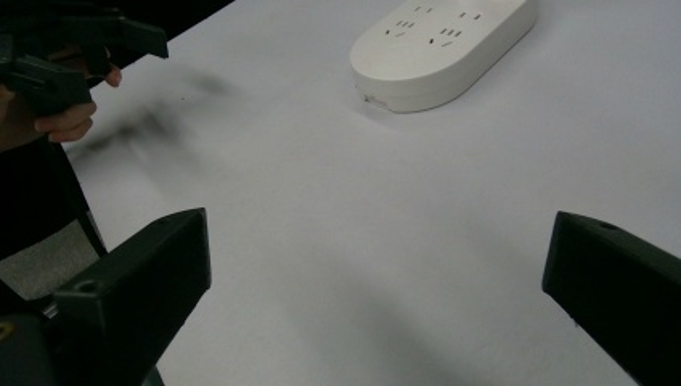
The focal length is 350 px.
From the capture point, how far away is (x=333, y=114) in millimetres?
289

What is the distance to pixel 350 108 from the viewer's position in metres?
0.287

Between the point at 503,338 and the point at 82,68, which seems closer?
the point at 503,338

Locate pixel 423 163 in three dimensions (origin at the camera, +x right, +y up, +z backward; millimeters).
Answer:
(54, 19, -229)

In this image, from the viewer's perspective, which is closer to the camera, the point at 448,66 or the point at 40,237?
the point at 448,66

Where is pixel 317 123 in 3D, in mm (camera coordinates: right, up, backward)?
(-19, 57, -288)

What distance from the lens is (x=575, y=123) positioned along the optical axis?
211 mm

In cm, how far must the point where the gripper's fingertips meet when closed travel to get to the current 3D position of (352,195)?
11.7

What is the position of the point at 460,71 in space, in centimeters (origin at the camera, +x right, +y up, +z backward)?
(8.3, 8.4, -24.2)

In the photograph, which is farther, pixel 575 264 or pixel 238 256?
pixel 238 256

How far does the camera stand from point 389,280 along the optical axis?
18.6 cm

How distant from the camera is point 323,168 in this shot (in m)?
0.254

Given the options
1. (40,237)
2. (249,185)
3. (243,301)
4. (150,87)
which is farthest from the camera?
(40,237)

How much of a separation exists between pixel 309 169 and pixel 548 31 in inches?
8.61

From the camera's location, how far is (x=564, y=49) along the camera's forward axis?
0.839ft

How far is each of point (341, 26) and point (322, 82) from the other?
0.102 metres

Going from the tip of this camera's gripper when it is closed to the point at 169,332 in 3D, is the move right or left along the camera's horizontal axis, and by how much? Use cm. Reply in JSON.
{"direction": "left", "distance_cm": 4.4}

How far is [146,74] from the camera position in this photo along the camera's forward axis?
46.4 centimetres

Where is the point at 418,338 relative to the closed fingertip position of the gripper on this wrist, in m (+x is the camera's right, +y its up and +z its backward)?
(0.028, -0.062, -0.051)

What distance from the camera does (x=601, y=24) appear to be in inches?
10.25

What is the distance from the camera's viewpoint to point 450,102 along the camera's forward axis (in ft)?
0.842

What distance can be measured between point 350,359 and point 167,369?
10.5cm

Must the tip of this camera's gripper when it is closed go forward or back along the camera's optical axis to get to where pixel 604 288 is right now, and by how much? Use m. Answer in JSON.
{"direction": "back", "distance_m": 0.037}

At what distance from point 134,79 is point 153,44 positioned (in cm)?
19.2

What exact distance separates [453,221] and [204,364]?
0.515 feet

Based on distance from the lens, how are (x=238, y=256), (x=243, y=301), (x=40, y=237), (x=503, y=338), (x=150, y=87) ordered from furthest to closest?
1. (x=40, y=237)
2. (x=150, y=87)
3. (x=238, y=256)
4. (x=243, y=301)
5. (x=503, y=338)

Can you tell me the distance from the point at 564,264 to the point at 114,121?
18.13 inches
